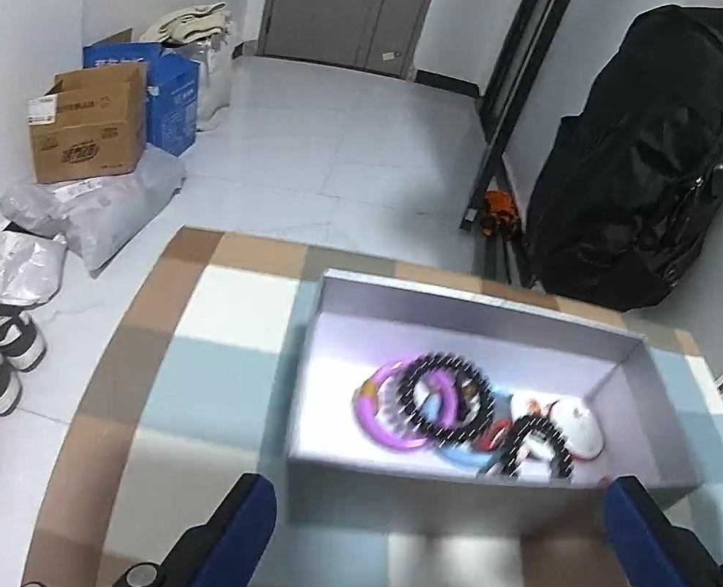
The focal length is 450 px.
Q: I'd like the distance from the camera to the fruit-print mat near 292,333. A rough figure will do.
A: Not found.
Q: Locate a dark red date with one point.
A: No dark red date in view.
Q: For the log: distance between point 601,395 and the checked tablecloth near 146,450? A rough figure will do.
A: 0.26 metres.
Q: Is point 605,122 farther from the camera than point 456,455, or is it the other way around?
A: Point 605,122.
Q: From where the camera is, is point 419,184 the more distant one compared to point 567,296? Answer yes or no.
A: Yes.
